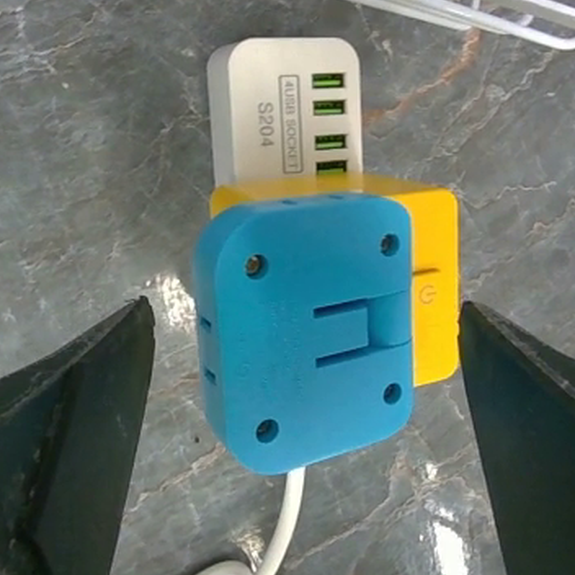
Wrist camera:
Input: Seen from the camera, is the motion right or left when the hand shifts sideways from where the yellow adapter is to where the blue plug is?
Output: left
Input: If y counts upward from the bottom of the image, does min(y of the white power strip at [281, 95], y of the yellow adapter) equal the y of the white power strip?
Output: no
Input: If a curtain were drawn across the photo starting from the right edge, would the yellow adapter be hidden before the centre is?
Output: yes
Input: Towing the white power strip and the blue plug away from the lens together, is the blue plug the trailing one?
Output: yes
